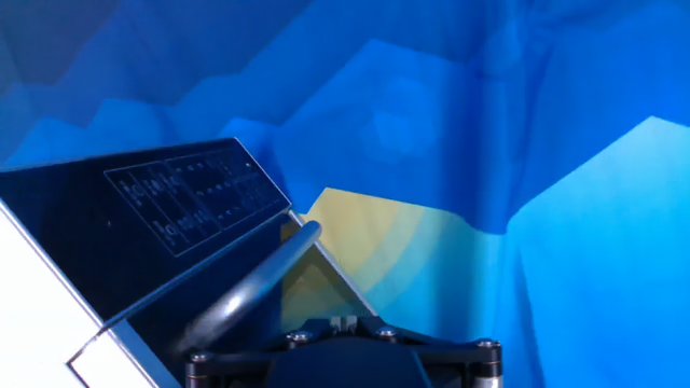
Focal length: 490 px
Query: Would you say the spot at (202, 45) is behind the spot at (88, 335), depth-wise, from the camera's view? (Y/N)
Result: Y.
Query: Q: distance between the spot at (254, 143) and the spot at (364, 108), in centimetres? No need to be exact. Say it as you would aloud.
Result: Eleven centimetres.
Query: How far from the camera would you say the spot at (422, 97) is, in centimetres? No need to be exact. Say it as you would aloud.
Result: Forty-one centimetres.
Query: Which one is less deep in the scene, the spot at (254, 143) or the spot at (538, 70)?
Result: The spot at (538, 70).
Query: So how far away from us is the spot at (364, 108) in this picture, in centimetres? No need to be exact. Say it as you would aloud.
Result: Forty-two centimetres.
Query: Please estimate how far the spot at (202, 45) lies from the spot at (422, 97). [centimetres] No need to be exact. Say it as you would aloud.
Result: Twenty centimetres.
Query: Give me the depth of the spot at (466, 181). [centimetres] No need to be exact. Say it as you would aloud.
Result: Forty-two centimetres.
